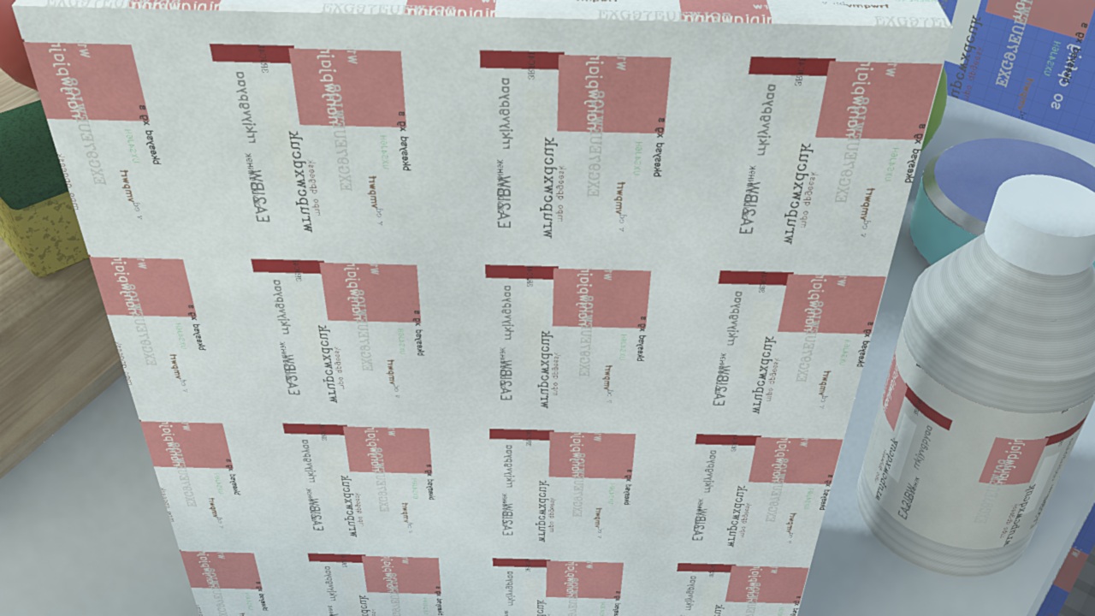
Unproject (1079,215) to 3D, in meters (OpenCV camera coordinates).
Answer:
(0.145, -0.025, 0.308)

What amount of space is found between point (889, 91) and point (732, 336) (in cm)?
6.7

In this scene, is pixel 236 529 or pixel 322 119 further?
pixel 236 529

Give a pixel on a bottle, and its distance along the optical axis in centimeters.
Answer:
(987, 386), 32.0 centimeters

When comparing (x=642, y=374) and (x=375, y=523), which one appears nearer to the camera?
(x=642, y=374)

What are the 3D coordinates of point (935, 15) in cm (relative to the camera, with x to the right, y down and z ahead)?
(7.1, -5.4, 20.8)

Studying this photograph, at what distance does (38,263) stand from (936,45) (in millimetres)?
381

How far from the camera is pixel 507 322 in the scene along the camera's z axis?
254 mm

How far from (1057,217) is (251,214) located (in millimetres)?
213

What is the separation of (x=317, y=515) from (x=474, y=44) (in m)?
0.144

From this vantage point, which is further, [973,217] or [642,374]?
[973,217]

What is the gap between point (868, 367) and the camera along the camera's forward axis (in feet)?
1.472

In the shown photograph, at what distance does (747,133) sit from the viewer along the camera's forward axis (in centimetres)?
22.1

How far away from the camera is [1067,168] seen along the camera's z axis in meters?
0.498

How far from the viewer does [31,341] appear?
44.1cm

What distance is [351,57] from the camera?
0.697ft

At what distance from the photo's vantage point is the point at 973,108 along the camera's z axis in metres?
0.608

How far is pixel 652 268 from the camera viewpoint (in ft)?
0.798
